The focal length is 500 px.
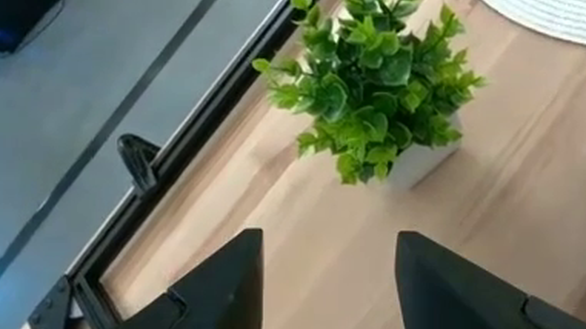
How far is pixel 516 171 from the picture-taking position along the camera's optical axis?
1.107ft

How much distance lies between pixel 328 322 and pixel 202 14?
1839mm

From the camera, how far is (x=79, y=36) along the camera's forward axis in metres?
2.383

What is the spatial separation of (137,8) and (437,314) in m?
2.380

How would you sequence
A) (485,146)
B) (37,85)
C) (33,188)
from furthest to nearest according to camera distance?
1. (37,85)
2. (33,188)
3. (485,146)

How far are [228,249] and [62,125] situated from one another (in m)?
2.343

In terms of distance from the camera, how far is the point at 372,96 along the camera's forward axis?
0.274 metres

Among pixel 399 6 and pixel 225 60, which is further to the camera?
pixel 225 60

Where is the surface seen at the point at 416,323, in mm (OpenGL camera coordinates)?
(23, -30, -93)

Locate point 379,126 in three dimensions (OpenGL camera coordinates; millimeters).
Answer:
(46, 20, -269)

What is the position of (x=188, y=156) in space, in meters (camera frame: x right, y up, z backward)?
(-0.102, 0.008, -0.486)

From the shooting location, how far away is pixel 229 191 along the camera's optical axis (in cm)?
45.2

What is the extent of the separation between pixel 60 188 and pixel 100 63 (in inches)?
22.97

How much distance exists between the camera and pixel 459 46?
1.281ft

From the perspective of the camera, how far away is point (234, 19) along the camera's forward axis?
190.9cm

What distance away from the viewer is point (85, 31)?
2372 millimetres

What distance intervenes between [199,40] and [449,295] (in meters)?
1.990

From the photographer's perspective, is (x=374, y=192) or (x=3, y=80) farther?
(x=3, y=80)

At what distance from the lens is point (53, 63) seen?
2.407 metres

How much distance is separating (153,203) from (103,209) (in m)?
1.507

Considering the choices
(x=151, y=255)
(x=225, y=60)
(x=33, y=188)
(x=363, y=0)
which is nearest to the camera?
(x=363, y=0)

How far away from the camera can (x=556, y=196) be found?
320mm
